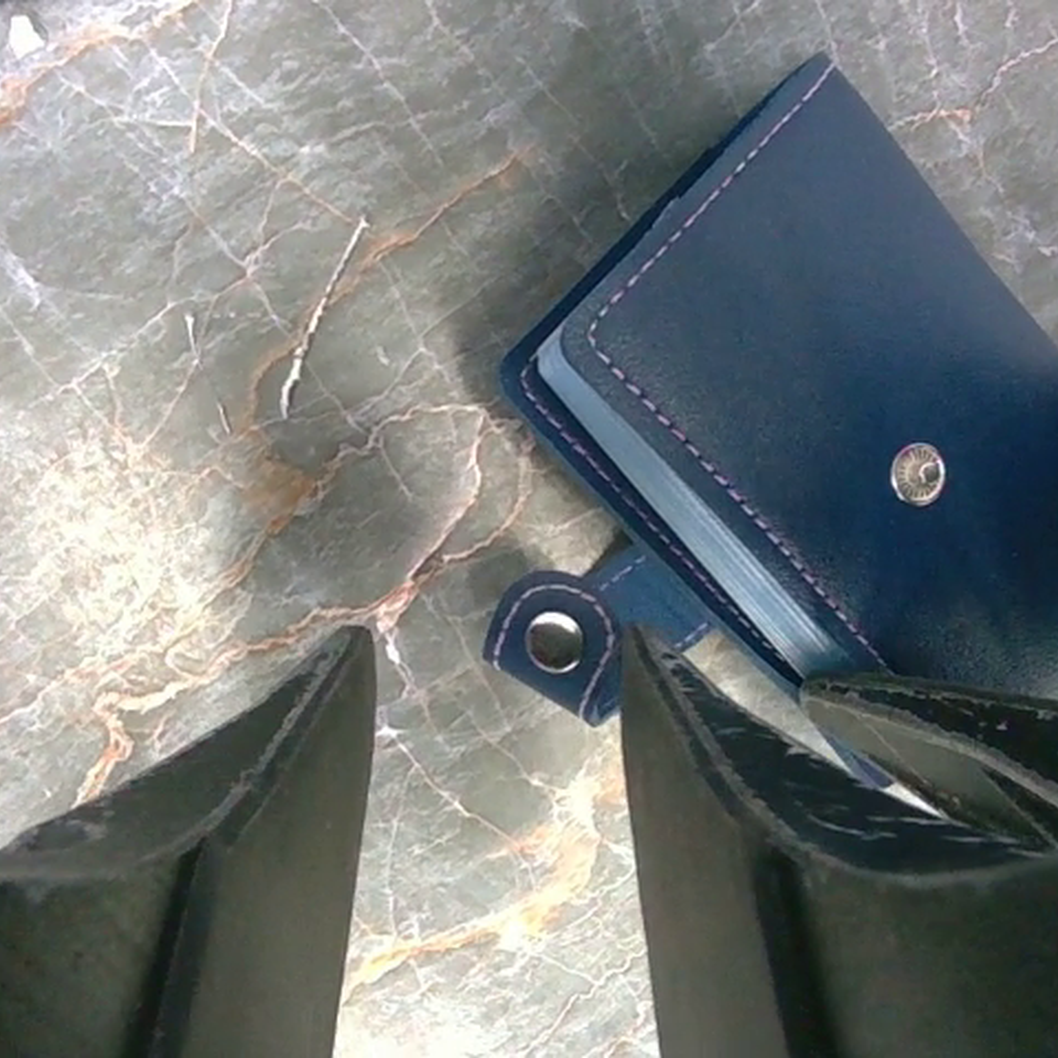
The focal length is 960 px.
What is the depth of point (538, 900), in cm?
17.8
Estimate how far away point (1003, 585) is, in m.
0.143
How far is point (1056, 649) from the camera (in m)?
0.146
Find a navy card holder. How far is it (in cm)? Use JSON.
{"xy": [891, 501], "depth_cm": 13.8}
